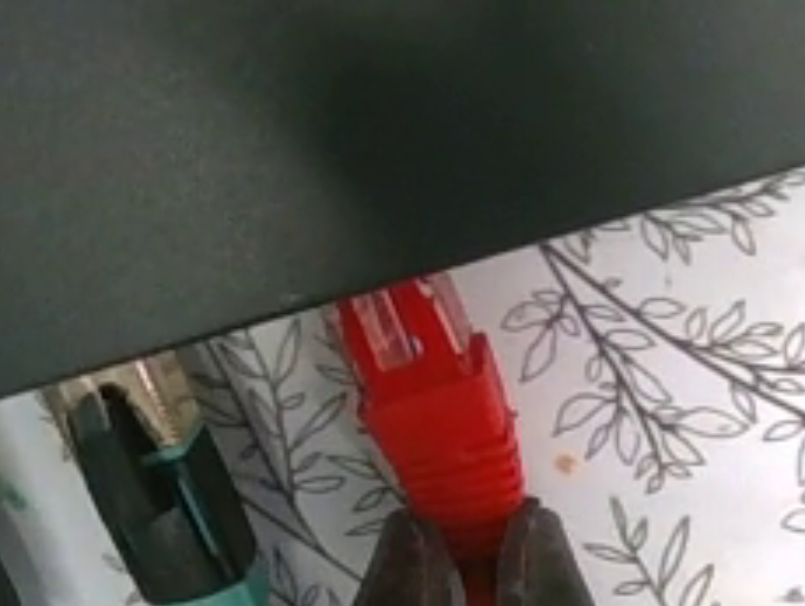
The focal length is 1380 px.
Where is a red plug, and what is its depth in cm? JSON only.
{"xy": [435, 401], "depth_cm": 13.6}
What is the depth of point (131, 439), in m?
0.141
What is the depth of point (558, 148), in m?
0.112
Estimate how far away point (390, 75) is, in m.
0.111
